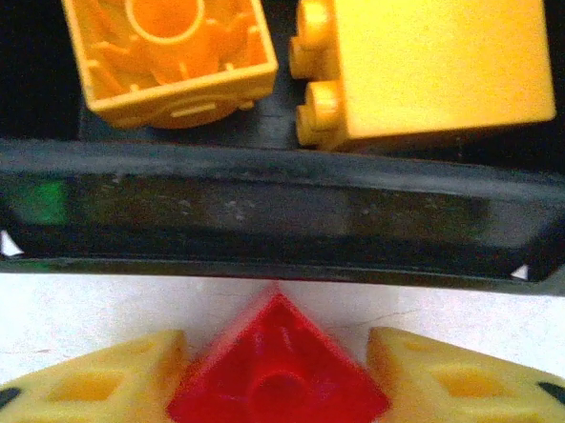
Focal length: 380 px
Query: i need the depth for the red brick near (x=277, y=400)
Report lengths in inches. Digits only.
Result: 2.9
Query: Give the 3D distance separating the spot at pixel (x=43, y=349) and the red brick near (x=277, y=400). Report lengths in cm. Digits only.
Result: 6.1
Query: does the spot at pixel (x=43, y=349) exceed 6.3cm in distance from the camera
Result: yes
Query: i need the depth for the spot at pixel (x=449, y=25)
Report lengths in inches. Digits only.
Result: 2.6
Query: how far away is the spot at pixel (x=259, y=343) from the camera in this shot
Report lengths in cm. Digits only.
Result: 7.6
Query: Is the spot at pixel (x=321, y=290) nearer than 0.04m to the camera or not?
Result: no
